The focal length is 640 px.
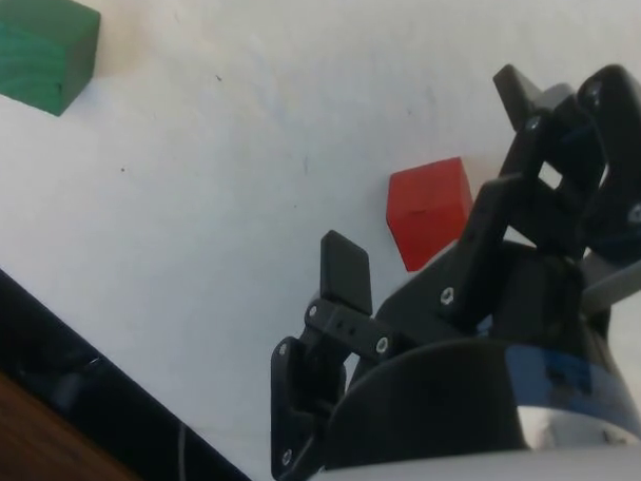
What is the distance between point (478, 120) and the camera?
0.41 m

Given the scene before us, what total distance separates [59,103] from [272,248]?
187 mm

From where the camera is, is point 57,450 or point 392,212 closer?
point 392,212

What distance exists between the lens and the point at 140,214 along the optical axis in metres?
0.50

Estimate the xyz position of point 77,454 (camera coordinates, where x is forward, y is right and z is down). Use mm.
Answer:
(834, -316, 278)

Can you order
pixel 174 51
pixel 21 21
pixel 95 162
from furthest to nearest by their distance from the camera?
pixel 95 162
pixel 174 51
pixel 21 21

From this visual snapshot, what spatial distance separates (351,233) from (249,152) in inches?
3.87

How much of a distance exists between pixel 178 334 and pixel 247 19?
310 millimetres

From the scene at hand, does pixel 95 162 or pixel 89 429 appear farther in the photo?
pixel 89 429

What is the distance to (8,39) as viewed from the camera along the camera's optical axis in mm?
362

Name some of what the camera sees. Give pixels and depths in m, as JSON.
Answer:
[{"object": "green block", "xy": [36, 47], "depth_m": 0.363}]

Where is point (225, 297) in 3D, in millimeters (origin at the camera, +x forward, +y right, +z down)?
(548, -82, 49)

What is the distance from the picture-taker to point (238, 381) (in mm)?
624

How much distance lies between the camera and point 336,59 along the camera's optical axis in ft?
1.30

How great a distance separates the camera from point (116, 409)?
2.671 ft

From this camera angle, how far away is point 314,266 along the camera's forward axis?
510 millimetres

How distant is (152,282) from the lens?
0.55 meters

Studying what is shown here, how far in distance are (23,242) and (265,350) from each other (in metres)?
0.23
